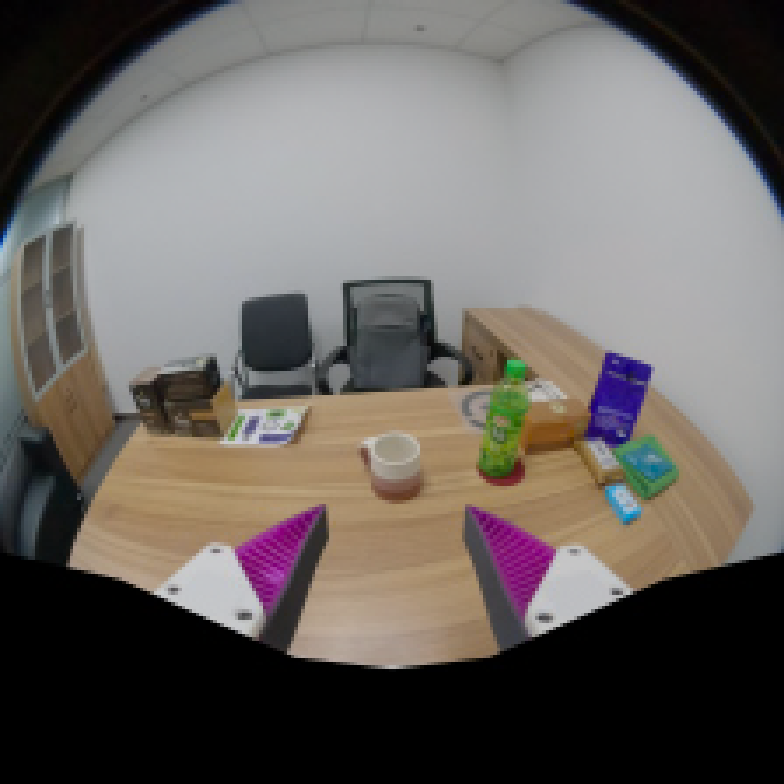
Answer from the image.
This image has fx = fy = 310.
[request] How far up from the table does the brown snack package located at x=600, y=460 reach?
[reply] About 1.5 inches
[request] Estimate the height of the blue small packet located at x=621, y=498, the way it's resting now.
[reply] About 0.9 inches
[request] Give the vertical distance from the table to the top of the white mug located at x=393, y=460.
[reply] About 3.1 inches
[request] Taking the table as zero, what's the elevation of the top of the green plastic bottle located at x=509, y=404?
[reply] About 7.2 inches
